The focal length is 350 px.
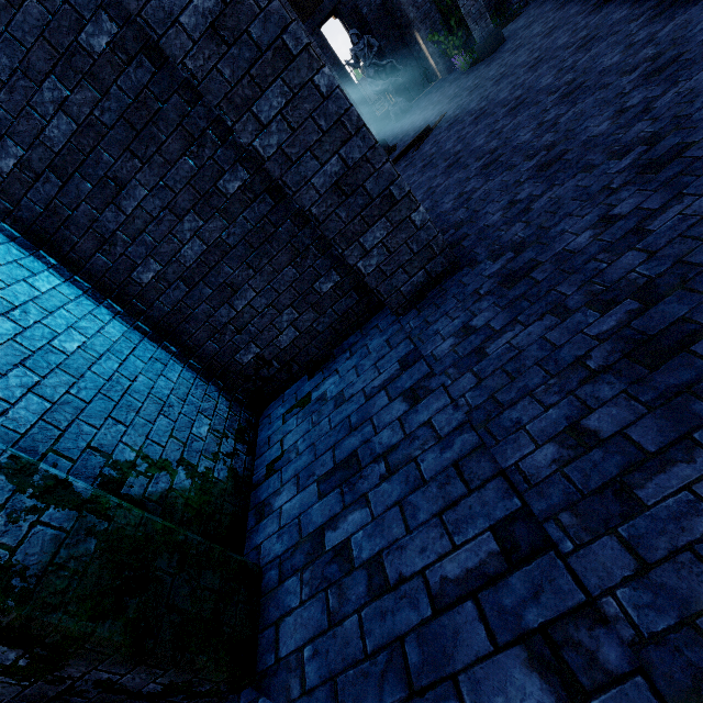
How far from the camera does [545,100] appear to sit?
19.4ft

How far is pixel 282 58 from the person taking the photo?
3.06 m

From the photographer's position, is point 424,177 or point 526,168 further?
point 424,177

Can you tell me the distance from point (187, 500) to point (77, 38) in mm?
4313

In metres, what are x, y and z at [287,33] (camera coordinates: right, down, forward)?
(-0.55, -2.70, 2.99)

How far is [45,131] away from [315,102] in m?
2.66

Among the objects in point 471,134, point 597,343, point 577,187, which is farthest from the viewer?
point 471,134

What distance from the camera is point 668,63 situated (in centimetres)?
407

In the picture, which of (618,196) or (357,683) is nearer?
(357,683)

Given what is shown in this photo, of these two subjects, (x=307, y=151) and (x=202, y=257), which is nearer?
(x=307, y=151)

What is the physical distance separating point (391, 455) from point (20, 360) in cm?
318

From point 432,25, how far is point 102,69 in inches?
686

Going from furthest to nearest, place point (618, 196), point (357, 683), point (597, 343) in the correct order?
point (618, 196) > point (597, 343) > point (357, 683)

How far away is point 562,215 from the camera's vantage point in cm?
352

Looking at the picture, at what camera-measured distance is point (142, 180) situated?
12.3 feet

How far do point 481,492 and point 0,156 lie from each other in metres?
5.28

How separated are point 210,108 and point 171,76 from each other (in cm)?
40

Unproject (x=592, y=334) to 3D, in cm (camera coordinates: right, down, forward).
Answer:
(166, -12, 243)

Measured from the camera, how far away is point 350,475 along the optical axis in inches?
124

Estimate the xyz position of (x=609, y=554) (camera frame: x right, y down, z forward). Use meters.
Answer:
(1.19, 0.94, 1.62)

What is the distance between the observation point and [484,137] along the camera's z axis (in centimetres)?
675

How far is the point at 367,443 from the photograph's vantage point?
3.27 meters

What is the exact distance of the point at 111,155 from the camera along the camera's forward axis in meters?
3.60
